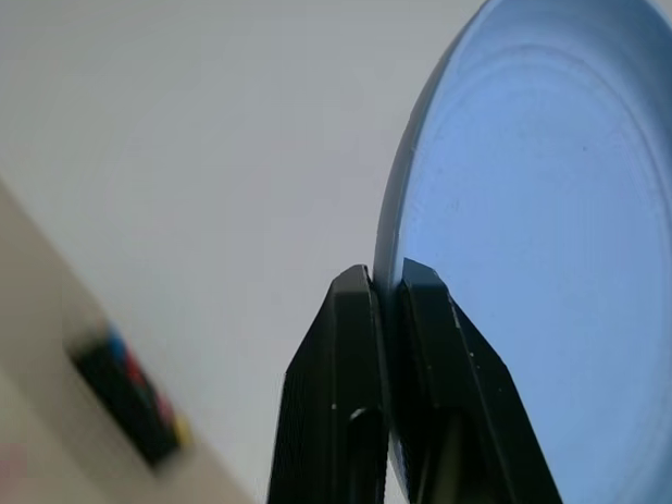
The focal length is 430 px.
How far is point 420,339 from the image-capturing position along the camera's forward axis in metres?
0.069

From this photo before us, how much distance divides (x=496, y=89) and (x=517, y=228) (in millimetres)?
42

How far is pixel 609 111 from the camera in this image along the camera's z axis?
0.157 meters

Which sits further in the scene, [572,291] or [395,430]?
[572,291]

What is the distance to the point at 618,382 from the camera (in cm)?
16.3

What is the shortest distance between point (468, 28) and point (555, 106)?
5.4 cm

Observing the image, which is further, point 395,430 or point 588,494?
point 588,494

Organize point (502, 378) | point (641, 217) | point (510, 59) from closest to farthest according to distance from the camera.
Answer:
1. point (502, 378)
2. point (510, 59)
3. point (641, 217)

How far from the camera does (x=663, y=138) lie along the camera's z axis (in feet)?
0.563

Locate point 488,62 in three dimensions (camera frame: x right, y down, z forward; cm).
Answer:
(4.4, -5.5, 12.4)

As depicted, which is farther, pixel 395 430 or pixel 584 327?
pixel 584 327

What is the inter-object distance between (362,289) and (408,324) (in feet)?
0.036

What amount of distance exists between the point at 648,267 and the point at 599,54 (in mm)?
89

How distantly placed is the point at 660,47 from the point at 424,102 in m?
0.127

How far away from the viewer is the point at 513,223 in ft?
0.437

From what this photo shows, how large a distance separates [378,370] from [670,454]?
0.556 ft

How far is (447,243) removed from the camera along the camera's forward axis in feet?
0.405

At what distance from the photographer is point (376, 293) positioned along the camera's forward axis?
82 mm

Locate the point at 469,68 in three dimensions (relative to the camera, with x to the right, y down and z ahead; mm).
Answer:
(38, -52, 121)

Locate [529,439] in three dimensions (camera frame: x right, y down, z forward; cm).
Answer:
(2.7, 2.6, 6.0)

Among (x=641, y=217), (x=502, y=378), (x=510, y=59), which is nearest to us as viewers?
(x=502, y=378)

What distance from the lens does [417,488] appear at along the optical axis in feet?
0.227

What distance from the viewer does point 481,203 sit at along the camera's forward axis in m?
0.130
